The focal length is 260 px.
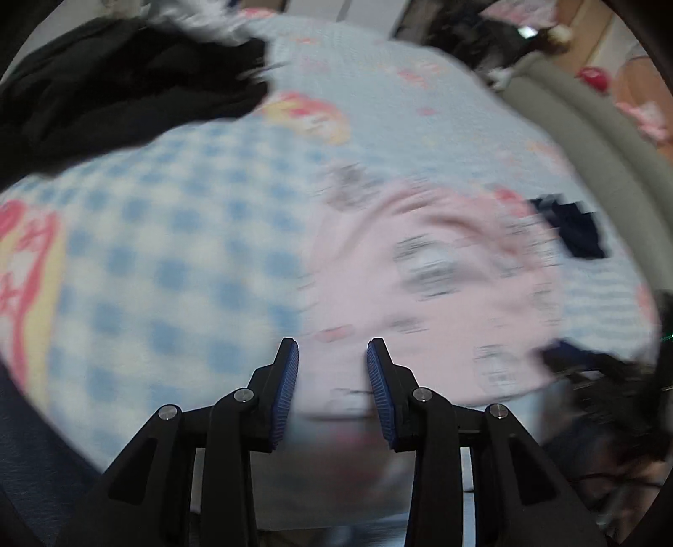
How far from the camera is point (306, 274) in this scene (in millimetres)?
132

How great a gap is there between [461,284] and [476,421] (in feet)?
0.351

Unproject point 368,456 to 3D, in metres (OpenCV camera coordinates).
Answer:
(0.018, 0.081, 0.098)

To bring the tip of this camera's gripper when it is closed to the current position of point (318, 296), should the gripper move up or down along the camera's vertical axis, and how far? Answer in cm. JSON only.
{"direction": "up", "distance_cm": 2.7}

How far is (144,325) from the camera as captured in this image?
93 mm

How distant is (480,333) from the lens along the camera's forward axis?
0.475 feet

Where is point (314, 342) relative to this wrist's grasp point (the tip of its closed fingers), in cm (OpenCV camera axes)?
(-0.7, -0.6, -1.5)

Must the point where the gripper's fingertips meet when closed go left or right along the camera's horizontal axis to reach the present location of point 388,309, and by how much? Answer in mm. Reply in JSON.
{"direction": "right", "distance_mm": 31}

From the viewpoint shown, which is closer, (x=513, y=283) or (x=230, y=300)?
(x=230, y=300)

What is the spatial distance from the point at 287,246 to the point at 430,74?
96.6 cm

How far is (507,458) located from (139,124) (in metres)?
0.280

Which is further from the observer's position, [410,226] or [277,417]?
[410,226]

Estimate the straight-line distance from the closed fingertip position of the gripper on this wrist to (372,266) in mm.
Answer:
50

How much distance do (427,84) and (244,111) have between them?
683mm

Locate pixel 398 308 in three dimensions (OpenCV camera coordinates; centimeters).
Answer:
(3.7, 1.5, 13.5)

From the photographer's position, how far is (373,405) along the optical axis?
108 millimetres

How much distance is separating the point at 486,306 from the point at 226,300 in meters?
0.162

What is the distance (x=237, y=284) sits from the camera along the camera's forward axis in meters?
0.117

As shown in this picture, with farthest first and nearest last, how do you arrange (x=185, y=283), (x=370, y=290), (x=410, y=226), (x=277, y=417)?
(x=410, y=226)
(x=370, y=290)
(x=185, y=283)
(x=277, y=417)

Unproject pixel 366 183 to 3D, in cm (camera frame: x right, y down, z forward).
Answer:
(2.7, -7.3, 18.6)

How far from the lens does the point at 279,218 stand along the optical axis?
146 mm

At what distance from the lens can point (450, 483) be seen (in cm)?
4.1

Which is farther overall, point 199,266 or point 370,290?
point 370,290

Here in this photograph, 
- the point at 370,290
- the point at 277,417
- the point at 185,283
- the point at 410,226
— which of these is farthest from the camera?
the point at 410,226

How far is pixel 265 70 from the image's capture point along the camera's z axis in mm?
304

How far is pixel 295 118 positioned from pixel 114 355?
0.818 feet

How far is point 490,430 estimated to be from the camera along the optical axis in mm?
55
